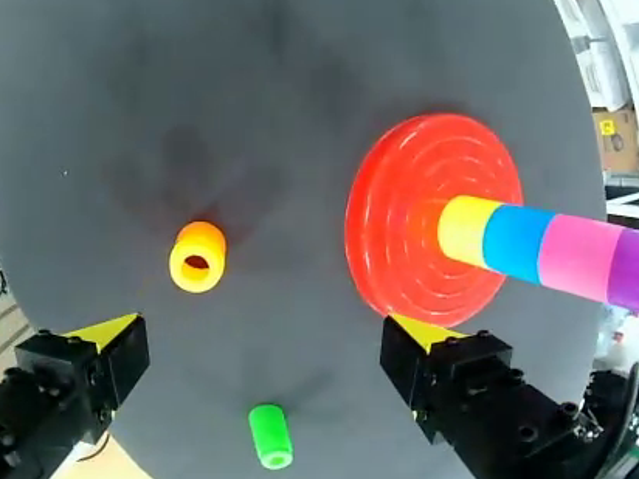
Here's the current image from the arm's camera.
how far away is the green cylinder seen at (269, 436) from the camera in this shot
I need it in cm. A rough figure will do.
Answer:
21cm
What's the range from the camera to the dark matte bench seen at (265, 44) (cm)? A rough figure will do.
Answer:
19cm
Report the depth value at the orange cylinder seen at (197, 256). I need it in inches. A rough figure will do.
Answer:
7in
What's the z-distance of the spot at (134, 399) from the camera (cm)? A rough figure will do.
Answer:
21cm
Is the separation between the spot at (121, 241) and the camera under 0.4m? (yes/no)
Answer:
Yes
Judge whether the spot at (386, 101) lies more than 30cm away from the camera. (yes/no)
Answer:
No
